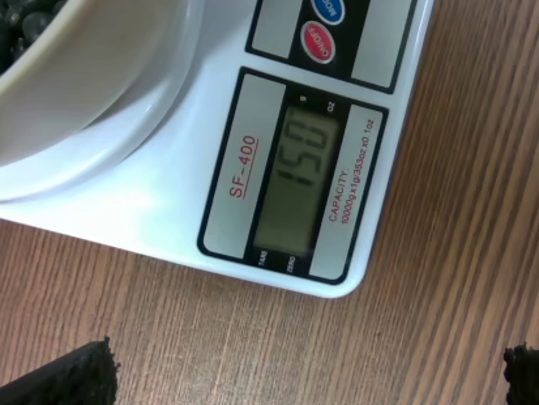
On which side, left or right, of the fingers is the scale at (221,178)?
left
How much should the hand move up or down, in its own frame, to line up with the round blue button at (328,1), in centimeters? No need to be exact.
8cm up
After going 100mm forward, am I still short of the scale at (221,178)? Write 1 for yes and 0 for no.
0
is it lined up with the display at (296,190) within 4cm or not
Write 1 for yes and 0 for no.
1
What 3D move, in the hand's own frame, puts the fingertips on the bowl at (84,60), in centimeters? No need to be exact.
4cm left, then 6cm up, then 1cm forward
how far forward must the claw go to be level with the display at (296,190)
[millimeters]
roughly 72mm
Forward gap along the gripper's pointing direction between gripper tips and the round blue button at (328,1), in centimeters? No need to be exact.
roughly 10cm
